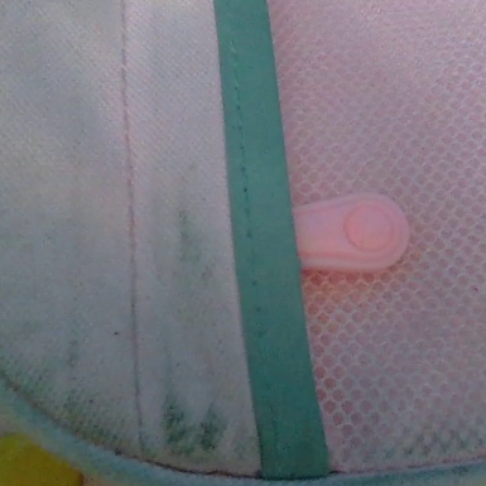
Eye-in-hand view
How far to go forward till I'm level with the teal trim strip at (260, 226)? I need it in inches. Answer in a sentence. Along the tool axis, the teal trim strip at (260, 226) sits beyond the tool tip by 0.6 in.
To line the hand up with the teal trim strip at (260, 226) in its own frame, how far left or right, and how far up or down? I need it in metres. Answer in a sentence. The in-plane displacement from the gripper axis to the teal trim strip at (260, 226) amounts to 0.011 m left and 0.040 m up.
